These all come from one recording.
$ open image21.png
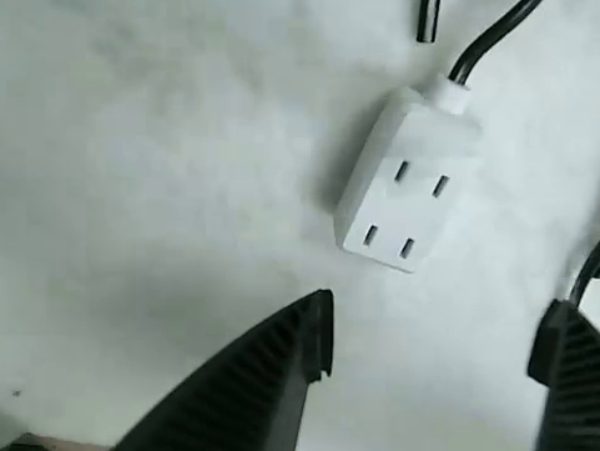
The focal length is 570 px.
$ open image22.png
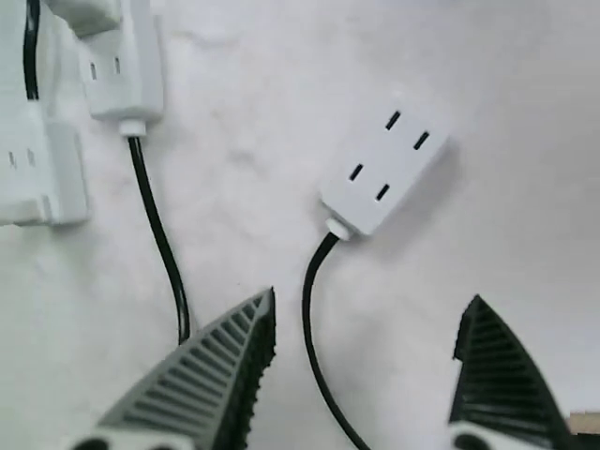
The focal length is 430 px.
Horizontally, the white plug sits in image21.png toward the right.
